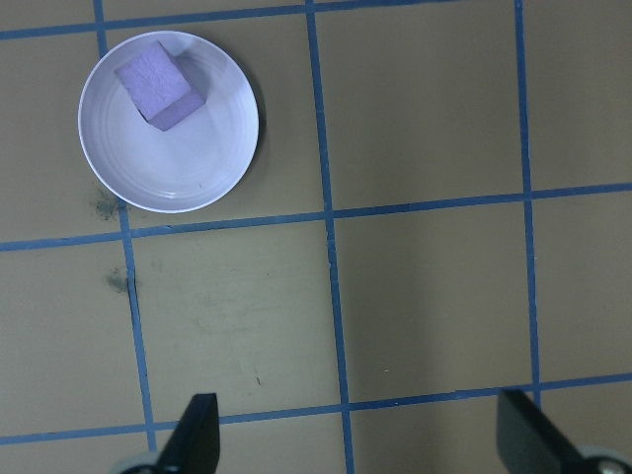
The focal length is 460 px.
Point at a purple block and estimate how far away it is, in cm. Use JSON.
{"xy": [165, 98], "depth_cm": 46.7}
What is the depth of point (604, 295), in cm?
56.3
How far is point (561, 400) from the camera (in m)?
0.571
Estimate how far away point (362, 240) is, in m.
0.550
